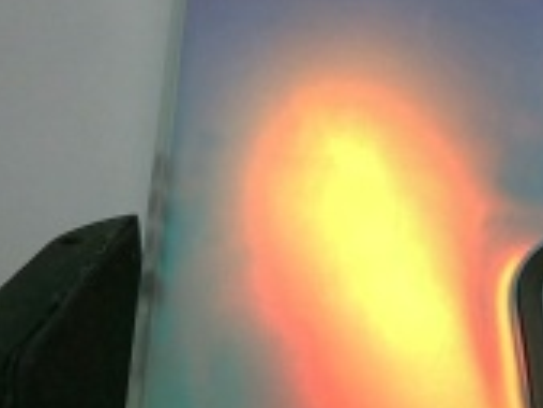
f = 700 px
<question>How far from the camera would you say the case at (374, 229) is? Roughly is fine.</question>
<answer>Estimated at 9cm.</answer>
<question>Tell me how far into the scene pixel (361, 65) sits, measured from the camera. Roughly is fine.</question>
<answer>Roughly 11cm.</answer>
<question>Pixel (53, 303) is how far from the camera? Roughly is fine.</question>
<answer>The camera is 7cm from pixel (53, 303).</answer>
